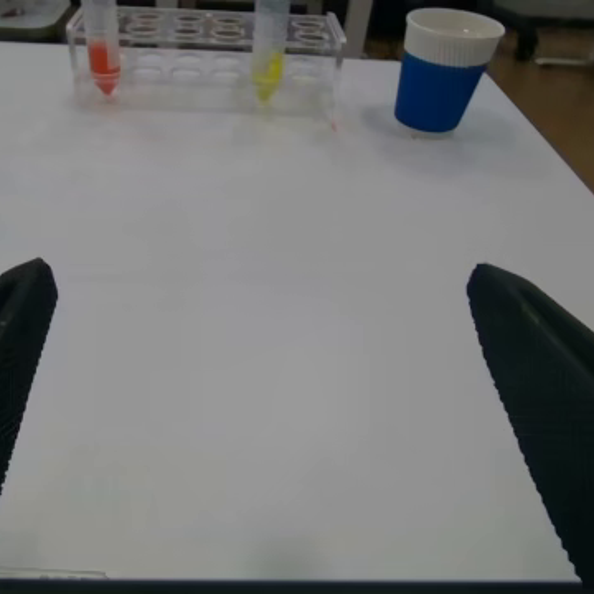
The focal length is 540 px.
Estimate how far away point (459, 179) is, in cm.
43.5
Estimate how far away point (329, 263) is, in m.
0.352
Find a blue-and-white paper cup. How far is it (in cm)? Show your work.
Pixel: (451, 35)
Opposite edges: (404, 65), (480, 77)
Size in the image = sqrt((480 - 404)^2 + (77 - 65)^2) = 77 px
Physical size: about 6.3 cm
Distance = focal length * physical size / size in the image = 540 * 6.3 / 77 = 44.2 cm
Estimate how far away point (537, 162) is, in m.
0.459
